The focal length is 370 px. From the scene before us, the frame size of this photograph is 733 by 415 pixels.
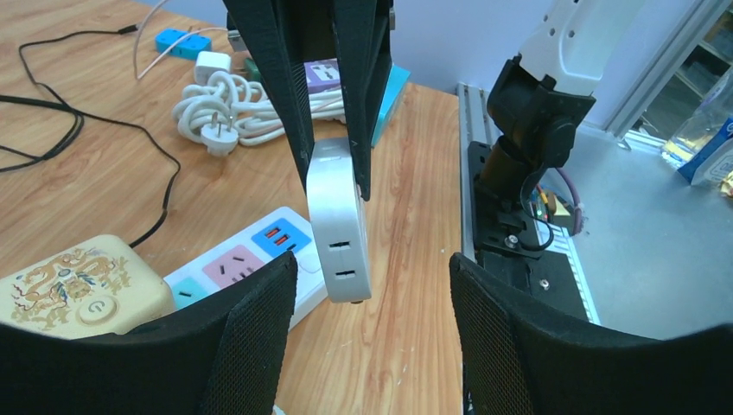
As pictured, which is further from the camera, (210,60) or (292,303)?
(210,60)

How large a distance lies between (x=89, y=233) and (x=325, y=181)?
0.851 feet

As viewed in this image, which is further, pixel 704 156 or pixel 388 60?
pixel 704 156

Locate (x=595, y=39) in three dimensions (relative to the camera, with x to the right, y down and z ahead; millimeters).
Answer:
(179, -139, 298)

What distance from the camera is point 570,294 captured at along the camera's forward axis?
0.353 meters

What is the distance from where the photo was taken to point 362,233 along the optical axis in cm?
14.4

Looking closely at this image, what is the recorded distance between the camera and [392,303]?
0.305m

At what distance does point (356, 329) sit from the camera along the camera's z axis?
28.1 cm

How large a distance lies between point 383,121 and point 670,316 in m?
0.359

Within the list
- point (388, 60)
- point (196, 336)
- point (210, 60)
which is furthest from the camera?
point (210, 60)

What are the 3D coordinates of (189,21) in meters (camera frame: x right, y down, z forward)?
(-0.302, -0.314, 0.609)

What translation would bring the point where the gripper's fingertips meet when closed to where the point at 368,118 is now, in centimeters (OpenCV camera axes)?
(-0.1, -5.4, -0.6)

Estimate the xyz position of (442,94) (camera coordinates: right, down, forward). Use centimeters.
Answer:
(11.6, -19.5, 62.4)

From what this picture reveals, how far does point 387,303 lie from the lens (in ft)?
0.999

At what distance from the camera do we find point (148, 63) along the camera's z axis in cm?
48.5

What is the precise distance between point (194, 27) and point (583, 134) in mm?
674

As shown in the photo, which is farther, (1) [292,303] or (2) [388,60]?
(2) [388,60]

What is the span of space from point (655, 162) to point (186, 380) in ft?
2.518

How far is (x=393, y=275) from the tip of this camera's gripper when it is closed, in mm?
182

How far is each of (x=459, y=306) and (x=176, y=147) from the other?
35.6cm

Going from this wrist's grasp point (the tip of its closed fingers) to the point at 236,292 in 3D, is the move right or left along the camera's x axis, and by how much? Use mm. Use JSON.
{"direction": "left", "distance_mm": 36}

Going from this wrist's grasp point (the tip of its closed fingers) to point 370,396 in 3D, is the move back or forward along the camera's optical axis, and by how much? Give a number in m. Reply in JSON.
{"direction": "forward", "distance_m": 0.099}

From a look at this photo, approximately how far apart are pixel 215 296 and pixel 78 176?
318mm

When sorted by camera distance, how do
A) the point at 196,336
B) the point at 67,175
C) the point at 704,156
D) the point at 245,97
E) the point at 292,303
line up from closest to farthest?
the point at 196,336
the point at 292,303
the point at 67,175
the point at 245,97
the point at 704,156

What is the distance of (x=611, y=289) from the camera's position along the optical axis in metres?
0.374

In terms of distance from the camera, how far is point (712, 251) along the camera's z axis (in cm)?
46.9

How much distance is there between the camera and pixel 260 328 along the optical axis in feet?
0.335
